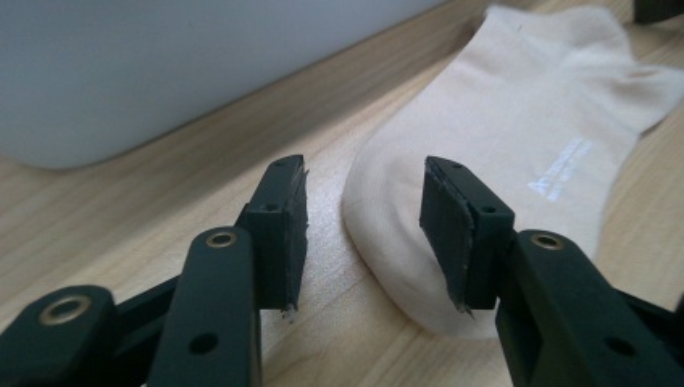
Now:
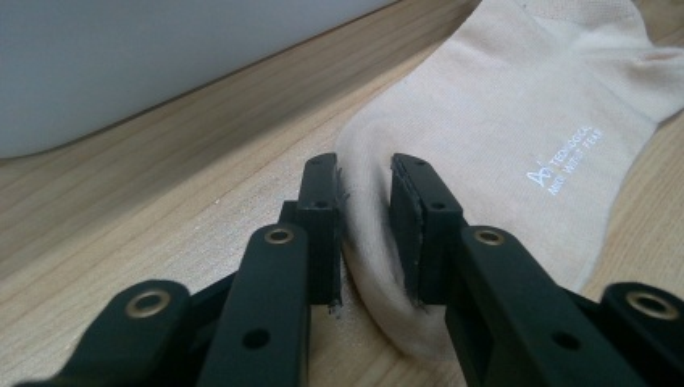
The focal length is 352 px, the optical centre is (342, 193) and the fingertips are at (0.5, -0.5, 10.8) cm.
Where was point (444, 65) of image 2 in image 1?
[450, 85]
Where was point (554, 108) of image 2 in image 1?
[548, 123]
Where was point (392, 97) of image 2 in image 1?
[403, 111]
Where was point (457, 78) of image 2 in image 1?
[462, 96]
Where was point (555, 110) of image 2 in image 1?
[550, 124]
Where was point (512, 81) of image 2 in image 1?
[510, 98]
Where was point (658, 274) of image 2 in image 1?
[636, 269]
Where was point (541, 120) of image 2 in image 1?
[537, 134]
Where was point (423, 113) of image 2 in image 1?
[433, 130]
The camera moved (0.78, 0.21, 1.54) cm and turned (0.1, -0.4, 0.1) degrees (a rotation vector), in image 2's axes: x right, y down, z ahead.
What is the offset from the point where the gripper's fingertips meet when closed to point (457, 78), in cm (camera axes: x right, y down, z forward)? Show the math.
In image 1: (462, 96)
Lens distortion: small
Without the rotation = (462, 96) rotated by (-0.1, 0.4, -0.1) degrees = (465, 96)
Parallax in y = 96 − 78 = 18 px
Pixels from centre = 96 − 193 = -97 px
Depth = (focal length × move down − pixels from centre × move ahead) ÷ parallax = (352 × 0.21 − (-97) × 1.54) ÷ 18 = (73.92 − (-149.38)) ÷ 18 = 223.3 ÷ 18 = 12.4 cm
Right of the camera = (x − centre x) × depth ÷ focal length = (457 − 342) × 12.4 ÷ 352 = 4.1 cm
Down from the camera = (y − centre y) × depth ÷ focal length = (78 − 193) × 12.4 ÷ 352 = -4.1 cm
From the fingertips = (right, down, depth) − fingertips = (4.1, -4.1, 12.4) − (0.5, -0.5, 10.8) = (3.6, -3.6, 1.6) cm
Would the fingertips close on that exact spot? no
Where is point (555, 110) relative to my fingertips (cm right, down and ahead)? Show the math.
In image 1: (550, 124)
Lens distortion: small
Without the rotation = (550, 124) rotated by (-0.1, 0.4, -0.1) degrees = (553, 124)
Parallax in y = 124 − 110 = 14 px
Pixels from centre = 124 − 193 = -69 px
Depth = (focal length × move down − pixels from centre × move ahead) ÷ parallax = (352 × 0.21 − (-69) × 1.54) ÷ 14 = (73.92 − (-106.26)) ÷ 14 = 180.18 ÷ 14 = 12.9 cm
Right of the camera = (x − centre x) × depth ÷ focal length = (555 − 342) × 12.9 ÷ 352 = 7.8 cm
Down from the camera = (y − centre y) × depth ÷ focal length = (110 − 193) × 12.9 ÷ 352 = -3.0 cm
From the fingertips = (right, down, depth) − fingertips = (7.8, -3.0, 12.9) − (0.5, -0.5, 10.8) = (7.3, -2.5, 2.1) cm
Would the fingertips close on that exact spot? no
